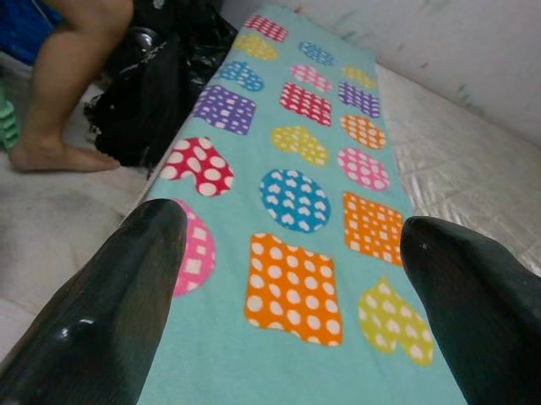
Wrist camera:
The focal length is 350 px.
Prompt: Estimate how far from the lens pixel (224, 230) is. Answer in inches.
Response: The camera is 18.5 inches from pixel (224, 230).

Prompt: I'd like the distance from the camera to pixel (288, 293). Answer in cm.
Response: I'd estimate 44.5 centimetres.

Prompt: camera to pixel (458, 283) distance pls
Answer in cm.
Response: 7.4 centimetres or so.

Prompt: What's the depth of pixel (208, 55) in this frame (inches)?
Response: 35.5 inches, roughly.

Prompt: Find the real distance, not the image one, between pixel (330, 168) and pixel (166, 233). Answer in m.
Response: Just about 0.618 metres.

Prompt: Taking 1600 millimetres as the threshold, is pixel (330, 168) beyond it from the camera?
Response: No

